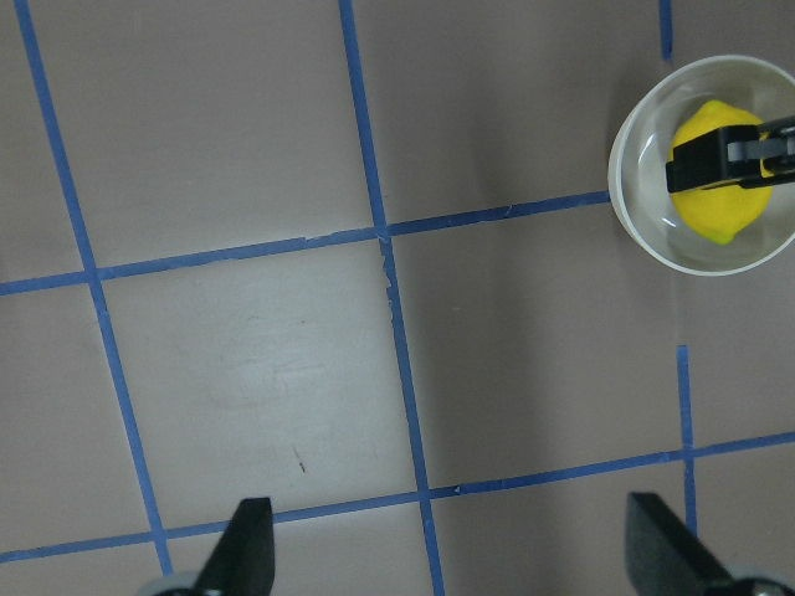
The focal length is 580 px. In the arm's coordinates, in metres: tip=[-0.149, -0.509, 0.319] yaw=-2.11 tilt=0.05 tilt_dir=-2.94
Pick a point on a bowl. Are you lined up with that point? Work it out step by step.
Bowl: pixel (743, 81)
Where the gripper would land: (404, 310)
Gap right in the picture ≈ 0.242 m
Gap up in the picture ≈ 0.166 m
Picture right, in the arm's axes = (cos(yaw), sin(yaw)) = (cos(-2.11), sin(-2.11)) = (-0.513, -0.858)
Picture up, in the arm's axes = (-sin(yaw), cos(yaw)) = (0.858, -0.513)
Move = gap right × picture right + gap up × picture up = 0.242 × (-0.513, -0.858) + 0.166 × (0.858, -0.513) = (0.018, -0.293) m
Goal = tip + move = (-0.149, -0.509) + (0.018, -0.293) = (-0.131, -0.802) m
Length of the move = √(0.018² + (-0.293)²) = 0.294 m
Lined up (within 0.02 m)? 0.294 ≥ 0.02, so no
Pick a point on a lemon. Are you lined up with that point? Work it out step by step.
Lemon: pixel (716, 214)
Where the gripper would land: (404, 310)
Gap right in the picture ≈ 0.225 m
Gap up in the picture ≈ 0.074 m
Picture right, in the arm's axes = (cos(yaw), sin(yaw)) = (cos(-2.11), sin(-2.11)) = (-0.513, -0.858)
Picture up, in the arm's axes = (-sin(yaw), cos(yaw)) = (0.858, -0.513)
Move = gap right × picture right + gap up × picture up = 0.225 × (-0.513, -0.858) + 0.074 × (0.858, -0.513) = (-0.052, -0.231) m
Goal = tip + move = (-0.149, -0.509) + (-0.052, -0.231) = (-0.201, -0.740) m
Length of the move = √((-0.052)² + (-0.231)²) = 0.237 m
Lined up (within 0.02 m)? 0.237 ≥ 0.02, so no
